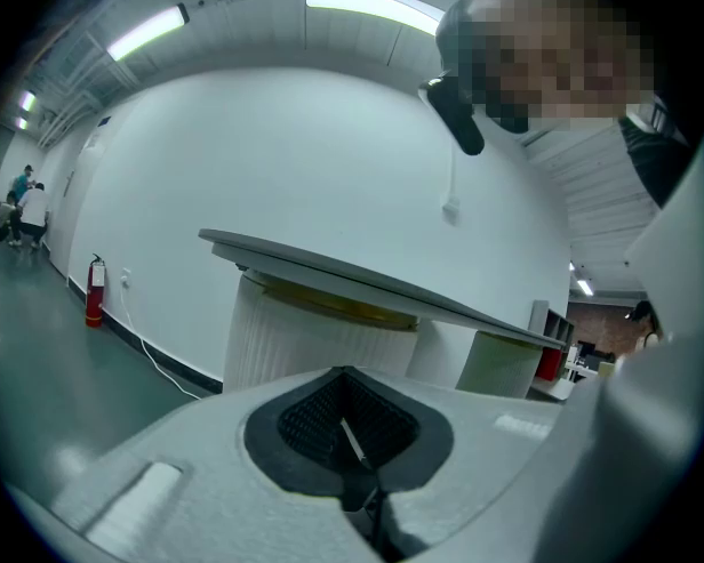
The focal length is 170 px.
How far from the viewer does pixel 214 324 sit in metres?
0.683

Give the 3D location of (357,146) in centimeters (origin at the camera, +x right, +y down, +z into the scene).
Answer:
(3.2, -74.3, 81.1)

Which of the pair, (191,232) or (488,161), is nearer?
(191,232)

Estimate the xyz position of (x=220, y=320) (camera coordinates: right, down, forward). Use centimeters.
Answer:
(-62.8, 18.5, 68.9)

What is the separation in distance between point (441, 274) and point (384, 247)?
356 millimetres

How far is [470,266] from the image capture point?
914mm

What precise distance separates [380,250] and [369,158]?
20.56 inches

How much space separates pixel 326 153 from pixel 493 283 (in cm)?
126.8

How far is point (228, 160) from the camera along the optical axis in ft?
2.280

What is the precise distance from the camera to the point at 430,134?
89.7cm

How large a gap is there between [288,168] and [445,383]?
1.439 metres

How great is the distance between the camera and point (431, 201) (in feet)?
2.868

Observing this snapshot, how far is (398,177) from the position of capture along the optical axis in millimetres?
844

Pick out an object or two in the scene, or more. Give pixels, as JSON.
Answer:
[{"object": "flat grey-white tabletop slab", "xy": [360, 280]}, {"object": "red fire extinguisher", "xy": [94, 291]}]

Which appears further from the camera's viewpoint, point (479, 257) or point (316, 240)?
point (479, 257)

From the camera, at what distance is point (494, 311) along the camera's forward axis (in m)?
0.955

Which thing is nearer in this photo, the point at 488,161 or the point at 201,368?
the point at 201,368

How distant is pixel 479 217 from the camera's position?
0.936 metres
